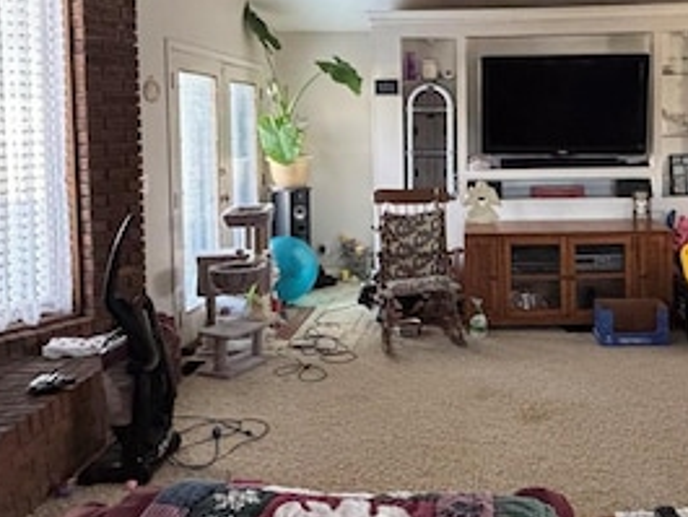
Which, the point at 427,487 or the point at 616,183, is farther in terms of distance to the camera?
the point at 616,183

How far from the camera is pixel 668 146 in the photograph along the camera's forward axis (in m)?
5.08

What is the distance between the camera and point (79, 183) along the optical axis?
382 cm

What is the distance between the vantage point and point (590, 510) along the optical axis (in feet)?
8.74

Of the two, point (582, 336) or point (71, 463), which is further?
point (582, 336)

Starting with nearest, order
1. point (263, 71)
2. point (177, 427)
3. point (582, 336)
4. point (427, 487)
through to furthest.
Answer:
1. point (427, 487)
2. point (177, 427)
3. point (582, 336)
4. point (263, 71)

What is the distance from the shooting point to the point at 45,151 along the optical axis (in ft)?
12.1

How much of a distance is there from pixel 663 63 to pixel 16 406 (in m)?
4.51

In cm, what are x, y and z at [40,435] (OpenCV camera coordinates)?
(-109, 62, 306)

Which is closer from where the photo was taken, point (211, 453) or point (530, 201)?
point (211, 453)

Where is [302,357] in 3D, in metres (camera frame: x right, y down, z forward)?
(-0.20, 0.56, 4.58)

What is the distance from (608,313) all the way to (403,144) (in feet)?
6.59

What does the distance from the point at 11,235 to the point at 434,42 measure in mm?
3191

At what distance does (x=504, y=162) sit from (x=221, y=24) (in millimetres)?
2290

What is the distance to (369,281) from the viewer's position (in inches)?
231

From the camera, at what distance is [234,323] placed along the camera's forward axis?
4.46 meters

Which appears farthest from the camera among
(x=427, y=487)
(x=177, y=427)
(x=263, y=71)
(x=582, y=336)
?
(x=263, y=71)

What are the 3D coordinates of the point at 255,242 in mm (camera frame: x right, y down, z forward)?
(-538, -137, 4985)

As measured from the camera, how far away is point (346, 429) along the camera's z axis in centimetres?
350

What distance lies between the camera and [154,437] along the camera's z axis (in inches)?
129

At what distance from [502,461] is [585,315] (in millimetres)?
2038

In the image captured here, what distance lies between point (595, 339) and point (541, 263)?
629 mm

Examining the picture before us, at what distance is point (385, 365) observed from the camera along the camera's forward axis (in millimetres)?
4355
